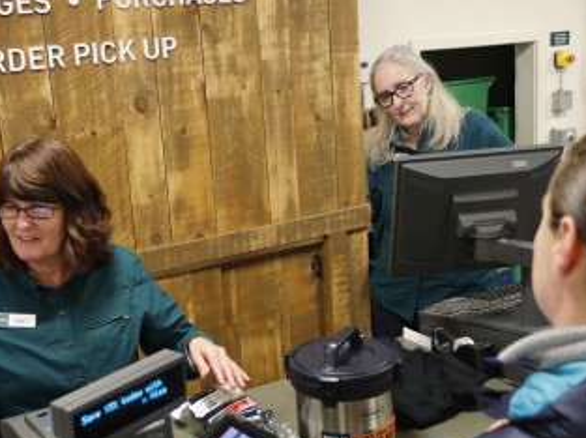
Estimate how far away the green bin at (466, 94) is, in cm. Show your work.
Edges: (444, 83), (493, 83)
Actual span ≈ 25.9 cm
Span in pixels = 493 - 444 = 49 px
Focal length ≈ 800 px
Depth = focal length * actual span / span in pixels = 800 * 25.9 / 49 = 422.9 cm
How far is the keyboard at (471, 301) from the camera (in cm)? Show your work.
Edges: (419, 315), (522, 291)
Actual span ≈ 27.5 cm
Span in pixels = sqrt((522 - 419)^2 + (315 - 291)^2) = 106 px
Depth = focal length * actual span / span in pixels = 800 * 27.5 / 106 = 207.5 cm
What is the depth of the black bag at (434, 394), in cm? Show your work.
Edges: (393, 387), (483, 387)
Actual span ≈ 20.9 cm
Span in pixels = 483 - 393 = 90 px
Depth = focal length * actual span / span in pixels = 800 * 20.9 / 90 = 185.8 cm
